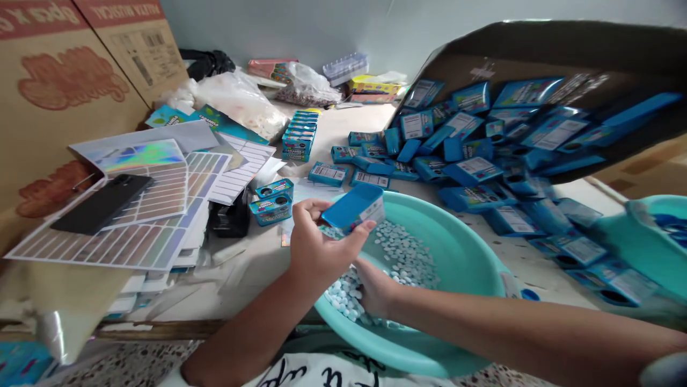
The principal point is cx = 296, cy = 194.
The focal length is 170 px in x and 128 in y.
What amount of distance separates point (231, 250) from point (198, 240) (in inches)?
2.69

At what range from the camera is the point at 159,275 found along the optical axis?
267 millimetres

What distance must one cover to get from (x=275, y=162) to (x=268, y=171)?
0.05 metres

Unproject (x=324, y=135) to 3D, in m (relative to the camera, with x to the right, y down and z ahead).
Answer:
(0.106, -0.296, 0.649)

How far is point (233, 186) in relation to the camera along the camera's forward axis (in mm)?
370

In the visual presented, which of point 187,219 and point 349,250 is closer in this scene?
point 349,250

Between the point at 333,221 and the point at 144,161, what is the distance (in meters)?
0.46

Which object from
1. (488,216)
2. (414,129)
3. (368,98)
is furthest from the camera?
(368,98)

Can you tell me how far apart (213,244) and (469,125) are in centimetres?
77.9

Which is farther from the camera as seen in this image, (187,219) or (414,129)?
(414,129)

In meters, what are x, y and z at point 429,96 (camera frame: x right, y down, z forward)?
(0.410, -0.403, 0.530)

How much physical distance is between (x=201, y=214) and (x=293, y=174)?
275 millimetres

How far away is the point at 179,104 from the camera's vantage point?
1.438 ft

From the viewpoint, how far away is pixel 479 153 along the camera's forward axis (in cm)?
48.1

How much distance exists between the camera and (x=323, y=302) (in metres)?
0.23

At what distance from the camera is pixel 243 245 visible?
1.153 feet

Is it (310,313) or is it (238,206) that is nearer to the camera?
(310,313)

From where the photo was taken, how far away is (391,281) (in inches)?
9.48

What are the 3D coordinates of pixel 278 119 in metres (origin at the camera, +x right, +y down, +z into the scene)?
(-0.058, -0.303, 0.521)

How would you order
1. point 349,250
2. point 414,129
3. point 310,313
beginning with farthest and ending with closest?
point 414,129 → point 310,313 → point 349,250

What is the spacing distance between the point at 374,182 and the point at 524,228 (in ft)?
1.14

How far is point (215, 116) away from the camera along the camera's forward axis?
0.46 metres

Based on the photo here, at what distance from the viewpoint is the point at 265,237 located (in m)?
0.37
